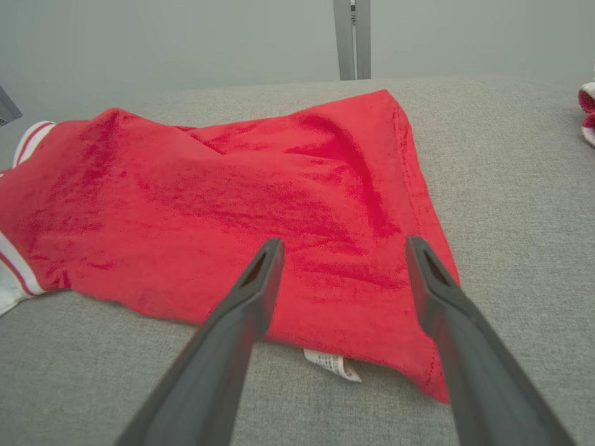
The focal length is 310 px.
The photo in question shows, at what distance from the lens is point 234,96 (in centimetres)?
43.4

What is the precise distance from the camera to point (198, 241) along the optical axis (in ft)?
0.758

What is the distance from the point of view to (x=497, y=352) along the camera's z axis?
0.204ft

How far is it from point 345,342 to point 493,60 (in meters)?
0.751

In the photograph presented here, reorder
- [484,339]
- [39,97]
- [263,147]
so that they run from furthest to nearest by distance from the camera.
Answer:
[39,97], [263,147], [484,339]

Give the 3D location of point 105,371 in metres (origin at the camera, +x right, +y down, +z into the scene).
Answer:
(-0.116, 0.091, 0.196)

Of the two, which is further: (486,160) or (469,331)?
(486,160)

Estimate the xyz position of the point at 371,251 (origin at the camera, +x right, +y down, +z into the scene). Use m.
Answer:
(0.047, 0.018, 0.188)

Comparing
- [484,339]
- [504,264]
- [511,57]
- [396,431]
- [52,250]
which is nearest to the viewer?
[484,339]

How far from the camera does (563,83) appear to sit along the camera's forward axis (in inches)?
13.00

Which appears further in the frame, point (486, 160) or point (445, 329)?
point (486, 160)

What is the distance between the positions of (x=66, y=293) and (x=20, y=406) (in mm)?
73

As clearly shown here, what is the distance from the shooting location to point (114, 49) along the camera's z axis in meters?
0.781

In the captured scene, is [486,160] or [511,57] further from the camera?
[511,57]

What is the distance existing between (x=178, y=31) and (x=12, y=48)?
1.557ft

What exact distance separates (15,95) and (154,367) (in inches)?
44.48

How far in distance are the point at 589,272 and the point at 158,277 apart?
0.273 metres

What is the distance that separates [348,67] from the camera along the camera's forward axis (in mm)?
703

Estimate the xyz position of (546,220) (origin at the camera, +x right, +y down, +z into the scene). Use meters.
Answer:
(0.175, -0.001, 0.194)

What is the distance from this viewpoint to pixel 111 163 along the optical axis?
0.925 ft

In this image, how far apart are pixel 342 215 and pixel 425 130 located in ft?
0.496

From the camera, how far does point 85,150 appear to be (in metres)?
0.273

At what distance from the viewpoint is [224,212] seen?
0.791 ft
